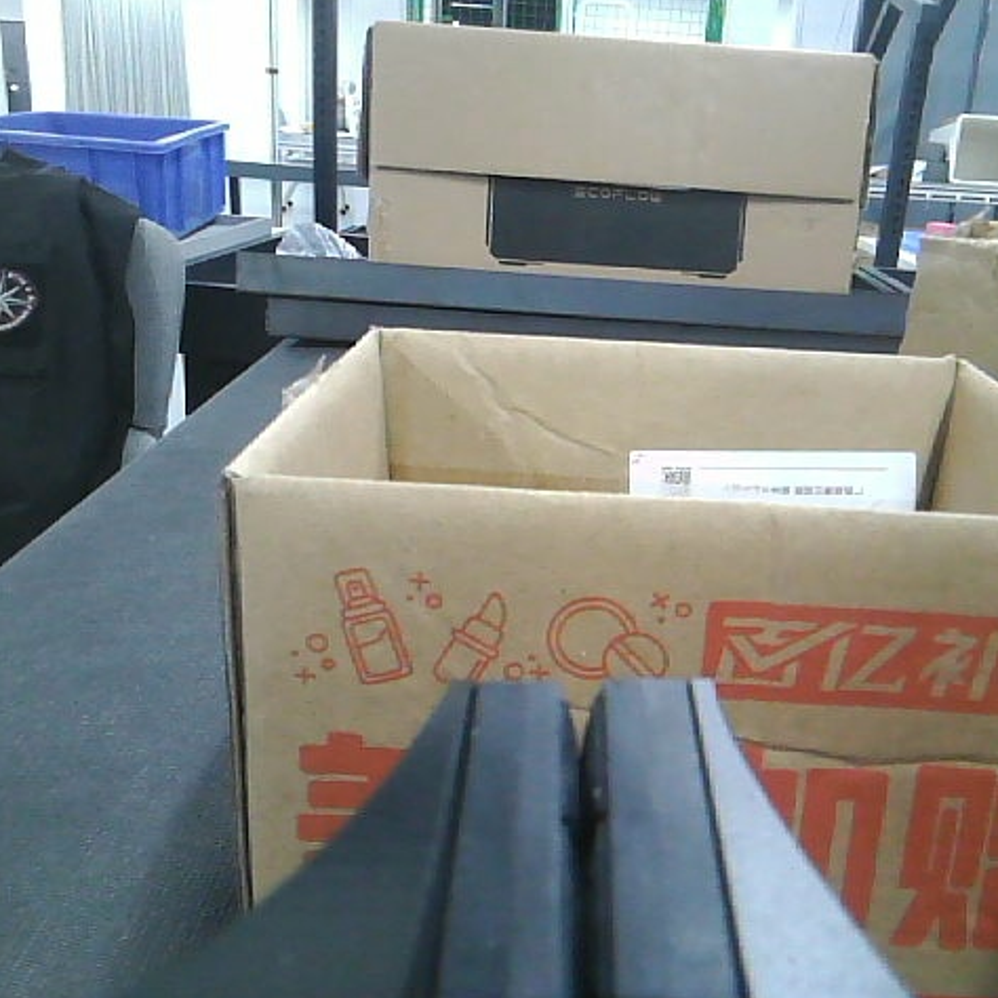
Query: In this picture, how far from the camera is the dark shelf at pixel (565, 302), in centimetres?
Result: 95.5 centimetres
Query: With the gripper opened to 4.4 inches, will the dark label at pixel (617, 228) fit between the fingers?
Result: Yes
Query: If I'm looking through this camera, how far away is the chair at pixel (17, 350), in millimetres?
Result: 1099 millimetres
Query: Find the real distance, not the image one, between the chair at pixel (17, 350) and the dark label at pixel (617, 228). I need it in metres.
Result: 0.645 metres
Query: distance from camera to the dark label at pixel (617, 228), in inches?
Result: 38.7 inches
